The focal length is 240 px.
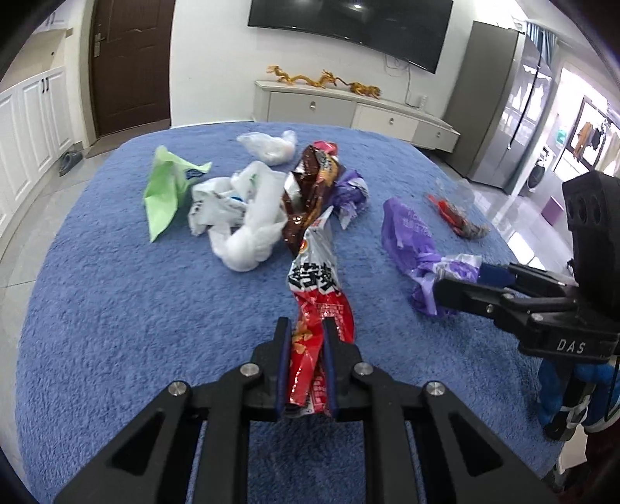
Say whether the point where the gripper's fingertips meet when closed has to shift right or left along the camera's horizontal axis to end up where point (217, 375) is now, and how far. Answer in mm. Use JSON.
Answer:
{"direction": "left", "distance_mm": 51}

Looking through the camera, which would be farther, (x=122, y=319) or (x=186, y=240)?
(x=186, y=240)

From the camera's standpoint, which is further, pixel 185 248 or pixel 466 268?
pixel 185 248

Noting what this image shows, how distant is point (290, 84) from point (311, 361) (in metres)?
1.625

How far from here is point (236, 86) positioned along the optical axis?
1.250 meters

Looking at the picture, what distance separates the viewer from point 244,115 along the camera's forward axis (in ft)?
4.714

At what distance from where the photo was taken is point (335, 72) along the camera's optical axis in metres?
1.329

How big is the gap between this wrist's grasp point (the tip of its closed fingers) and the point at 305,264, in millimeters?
34

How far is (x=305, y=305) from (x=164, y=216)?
0.473 feet

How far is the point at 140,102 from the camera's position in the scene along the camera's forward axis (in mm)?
1406

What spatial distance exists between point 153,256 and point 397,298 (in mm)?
202

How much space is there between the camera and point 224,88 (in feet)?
4.058

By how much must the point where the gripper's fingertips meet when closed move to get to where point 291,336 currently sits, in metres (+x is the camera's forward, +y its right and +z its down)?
(-0.021, -0.007, 0.001)

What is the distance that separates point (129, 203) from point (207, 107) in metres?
1.571

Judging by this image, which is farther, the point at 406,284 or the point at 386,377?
the point at 406,284

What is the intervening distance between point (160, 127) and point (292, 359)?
2256mm

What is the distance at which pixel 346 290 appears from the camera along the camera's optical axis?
6.93 inches

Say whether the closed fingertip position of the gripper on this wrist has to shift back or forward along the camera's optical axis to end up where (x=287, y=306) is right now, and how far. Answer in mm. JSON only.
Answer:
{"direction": "forward", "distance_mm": 28}

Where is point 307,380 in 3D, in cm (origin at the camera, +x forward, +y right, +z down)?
(9.1, 0.0, 5.1)

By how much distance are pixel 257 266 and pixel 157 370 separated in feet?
0.339

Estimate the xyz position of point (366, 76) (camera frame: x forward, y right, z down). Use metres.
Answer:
(1.391, 0.463, -1.430)

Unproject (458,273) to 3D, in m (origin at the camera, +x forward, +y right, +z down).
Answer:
(0.146, 0.109, 0.009)

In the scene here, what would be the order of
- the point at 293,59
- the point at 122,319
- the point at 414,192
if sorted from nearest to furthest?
the point at 122,319 → the point at 414,192 → the point at 293,59

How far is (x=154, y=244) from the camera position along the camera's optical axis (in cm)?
17.4

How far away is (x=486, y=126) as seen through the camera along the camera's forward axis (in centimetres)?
139.8

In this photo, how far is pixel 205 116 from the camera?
4.427ft

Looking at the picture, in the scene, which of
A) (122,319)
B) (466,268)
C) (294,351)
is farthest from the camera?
(466,268)
